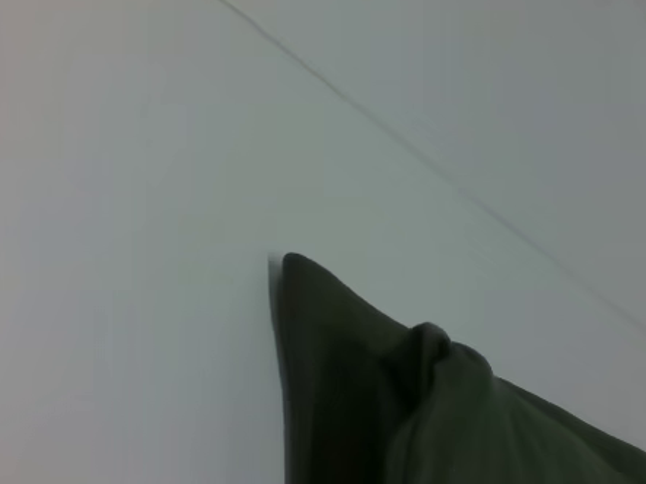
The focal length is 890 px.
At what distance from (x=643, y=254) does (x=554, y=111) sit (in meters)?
0.10

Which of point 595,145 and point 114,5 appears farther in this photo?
point 595,145

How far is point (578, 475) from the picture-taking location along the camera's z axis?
32.6 cm

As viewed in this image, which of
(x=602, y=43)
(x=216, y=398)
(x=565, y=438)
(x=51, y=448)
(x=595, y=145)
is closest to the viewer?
(x=51, y=448)

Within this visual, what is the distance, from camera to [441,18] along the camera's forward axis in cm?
49.2

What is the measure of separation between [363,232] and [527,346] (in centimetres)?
9.0

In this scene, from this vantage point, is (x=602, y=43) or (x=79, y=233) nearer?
(x=79, y=233)

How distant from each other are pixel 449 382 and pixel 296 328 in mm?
61

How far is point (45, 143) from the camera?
22.9cm

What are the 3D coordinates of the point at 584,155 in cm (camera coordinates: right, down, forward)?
(15.2, -5.1, 53.9)

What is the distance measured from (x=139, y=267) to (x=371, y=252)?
0.11 meters

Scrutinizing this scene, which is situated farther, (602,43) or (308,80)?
(602,43)

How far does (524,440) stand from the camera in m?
0.31

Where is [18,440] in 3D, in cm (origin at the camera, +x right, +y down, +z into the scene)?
(-6.2, 4.1, 17.8)

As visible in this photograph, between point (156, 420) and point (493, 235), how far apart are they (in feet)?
0.73

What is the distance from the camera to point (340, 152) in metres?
0.34

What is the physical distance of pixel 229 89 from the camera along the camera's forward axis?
30.6 cm

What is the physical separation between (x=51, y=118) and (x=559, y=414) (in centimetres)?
22.3

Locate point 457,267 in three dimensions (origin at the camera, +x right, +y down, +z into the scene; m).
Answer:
(0.053, 0.010, 0.354)

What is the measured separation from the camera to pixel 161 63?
0.28m

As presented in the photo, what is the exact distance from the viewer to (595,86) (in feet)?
2.09

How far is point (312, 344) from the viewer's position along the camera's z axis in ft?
0.85

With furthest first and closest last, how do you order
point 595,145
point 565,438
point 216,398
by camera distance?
point 595,145 > point 565,438 > point 216,398
